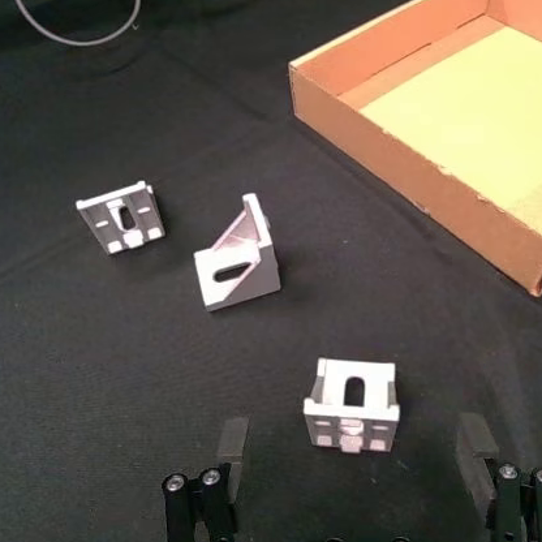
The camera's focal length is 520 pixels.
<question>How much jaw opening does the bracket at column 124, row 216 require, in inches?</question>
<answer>1.4 in</answer>
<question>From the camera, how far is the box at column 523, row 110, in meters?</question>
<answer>0.346 m</answer>
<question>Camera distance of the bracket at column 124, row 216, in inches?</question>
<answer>10.8 in</answer>
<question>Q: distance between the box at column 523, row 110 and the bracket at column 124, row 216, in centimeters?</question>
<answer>26.5 cm</answer>
